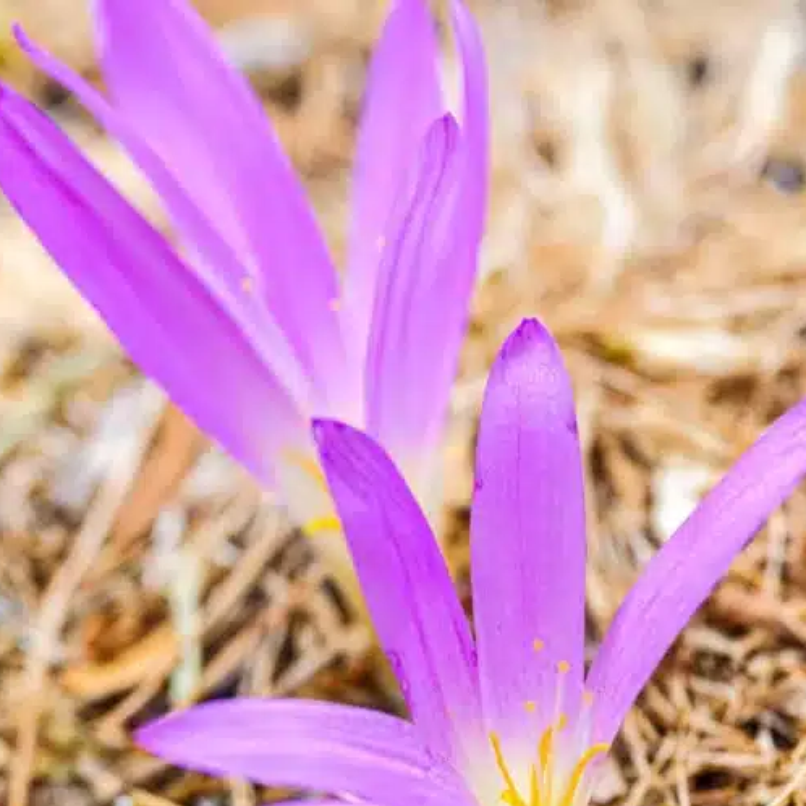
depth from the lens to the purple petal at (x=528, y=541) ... 122 mm
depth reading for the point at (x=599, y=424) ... 171 mm
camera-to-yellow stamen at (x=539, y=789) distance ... 125 mm
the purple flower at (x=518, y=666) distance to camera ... 124 mm
